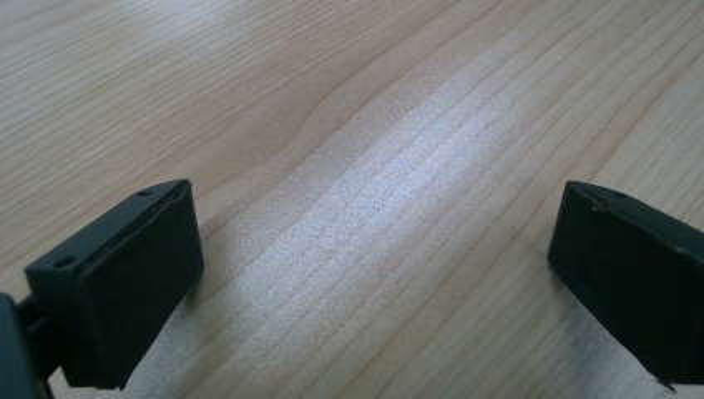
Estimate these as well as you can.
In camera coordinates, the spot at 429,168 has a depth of one hundred seven millimetres.
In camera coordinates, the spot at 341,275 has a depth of ninety-five millimetres.
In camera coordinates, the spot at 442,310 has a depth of ninety-two millimetres.
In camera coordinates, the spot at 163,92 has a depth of one hundred seventeen millimetres.
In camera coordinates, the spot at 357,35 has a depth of one hundred twenty-seven millimetres.
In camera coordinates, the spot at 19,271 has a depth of ninety-three millimetres.
